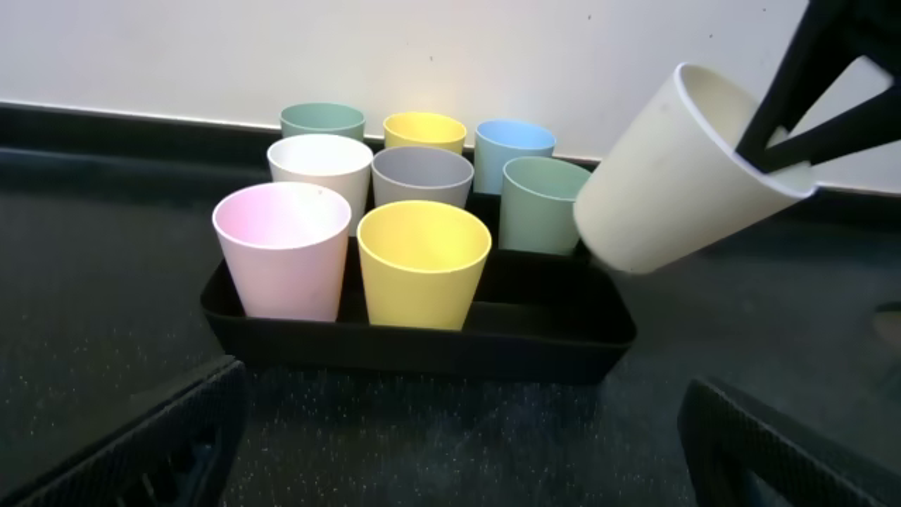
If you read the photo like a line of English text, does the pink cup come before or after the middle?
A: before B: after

A

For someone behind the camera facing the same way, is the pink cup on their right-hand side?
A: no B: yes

A

